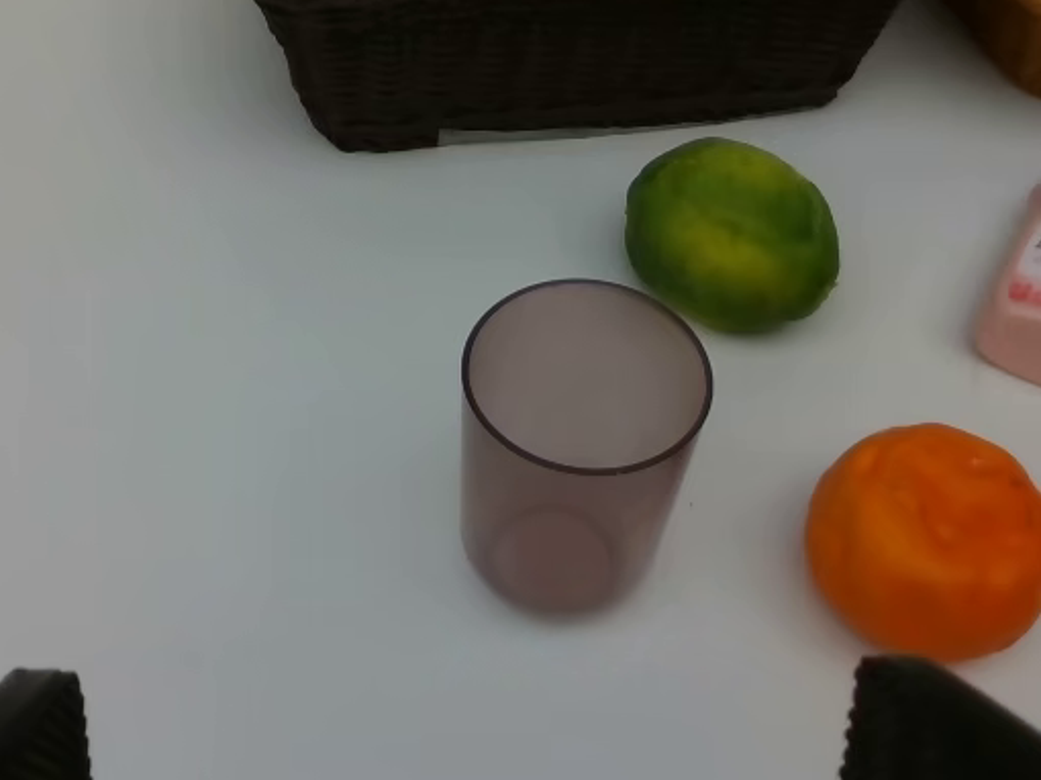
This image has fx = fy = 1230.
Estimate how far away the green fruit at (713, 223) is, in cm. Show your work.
True span ~ 7.9 cm
Endpoints: (640, 174), (823, 297)
Span in pixels = sqrt((823 - 640)**2 + (297 - 174)**2) = 220 px
Distance = focal length * true span / span in pixels = 1230 * 7.9 / 220 = 44.2 cm
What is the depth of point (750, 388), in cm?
44.9
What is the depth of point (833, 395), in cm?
44.9
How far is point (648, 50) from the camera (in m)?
0.484
